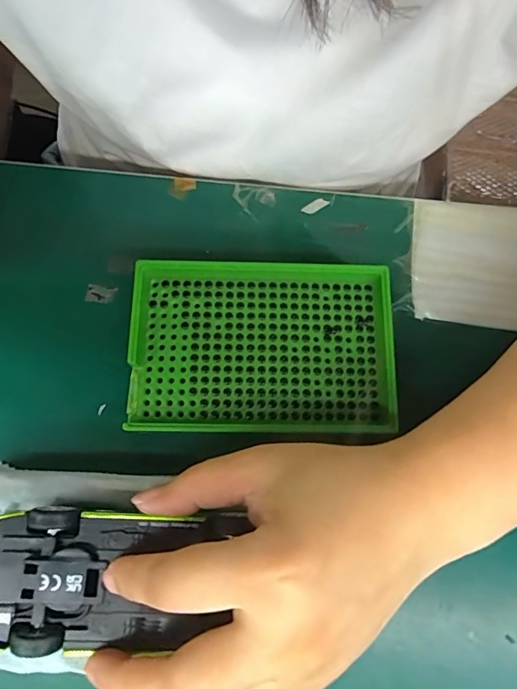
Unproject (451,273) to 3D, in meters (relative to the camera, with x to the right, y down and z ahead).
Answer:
(0.117, -0.043, 0.282)

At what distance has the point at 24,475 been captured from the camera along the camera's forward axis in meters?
0.218

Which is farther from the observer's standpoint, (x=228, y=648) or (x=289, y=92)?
(x=289, y=92)

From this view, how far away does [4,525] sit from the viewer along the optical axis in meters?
0.196

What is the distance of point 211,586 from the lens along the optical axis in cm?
14.7

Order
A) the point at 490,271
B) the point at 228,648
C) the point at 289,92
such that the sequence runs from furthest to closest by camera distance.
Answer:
the point at 490,271 → the point at 289,92 → the point at 228,648

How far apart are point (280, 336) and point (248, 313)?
0.073 ft

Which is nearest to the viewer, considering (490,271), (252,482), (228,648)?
(228,648)

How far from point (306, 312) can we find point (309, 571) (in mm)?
143

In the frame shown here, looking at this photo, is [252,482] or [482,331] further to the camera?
[482,331]

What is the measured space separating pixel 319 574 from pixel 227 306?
0.149 metres

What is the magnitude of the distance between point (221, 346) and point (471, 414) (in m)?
0.127

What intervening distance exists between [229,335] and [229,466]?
8.3 cm

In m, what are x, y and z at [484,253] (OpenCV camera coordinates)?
(0.140, -0.057, 0.287)

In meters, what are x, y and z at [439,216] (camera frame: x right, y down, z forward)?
(0.115, -0.081, 0.293)

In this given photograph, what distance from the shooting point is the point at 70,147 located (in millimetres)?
419

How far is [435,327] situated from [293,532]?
0.166m

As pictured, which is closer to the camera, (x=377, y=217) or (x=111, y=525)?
(x=111, y=525)

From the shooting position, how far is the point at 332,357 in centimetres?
25.2

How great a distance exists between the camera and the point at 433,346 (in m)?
0.265

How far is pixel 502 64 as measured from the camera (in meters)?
0.226

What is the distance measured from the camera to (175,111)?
0.258 meters

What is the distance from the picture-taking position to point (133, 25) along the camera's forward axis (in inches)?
8.59
